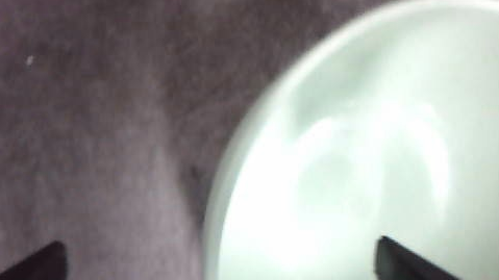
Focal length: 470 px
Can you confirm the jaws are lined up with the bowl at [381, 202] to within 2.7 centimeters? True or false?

false

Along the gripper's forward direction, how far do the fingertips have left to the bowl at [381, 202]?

0.058 meters

